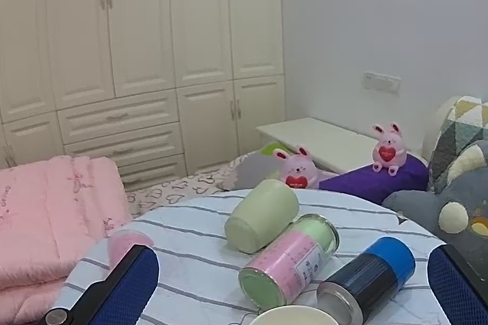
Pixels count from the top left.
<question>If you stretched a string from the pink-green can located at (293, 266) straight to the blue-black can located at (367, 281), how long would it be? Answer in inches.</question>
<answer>3.3 in.</answer>
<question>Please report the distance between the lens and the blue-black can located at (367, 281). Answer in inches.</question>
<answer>12.2 in.</answer>
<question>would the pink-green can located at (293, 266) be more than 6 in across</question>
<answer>No.</answer>
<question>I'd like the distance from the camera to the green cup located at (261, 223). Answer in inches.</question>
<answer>17.6 in.</answer>
